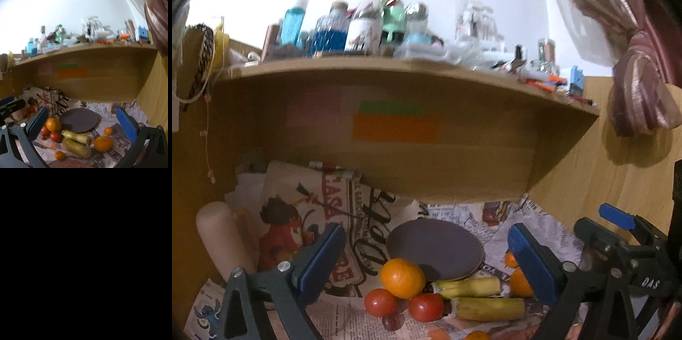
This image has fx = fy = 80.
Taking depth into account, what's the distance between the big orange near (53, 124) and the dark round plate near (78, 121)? ~14.7 cm.
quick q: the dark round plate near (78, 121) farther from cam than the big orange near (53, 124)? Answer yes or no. Yes.
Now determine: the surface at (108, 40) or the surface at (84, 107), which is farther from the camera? The surface at (84, 107).
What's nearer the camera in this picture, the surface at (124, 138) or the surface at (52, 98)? The surface at (124, 138).
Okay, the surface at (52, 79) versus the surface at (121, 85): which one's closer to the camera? The surface at (121, 85).
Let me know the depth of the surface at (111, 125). ~32.5 cm.
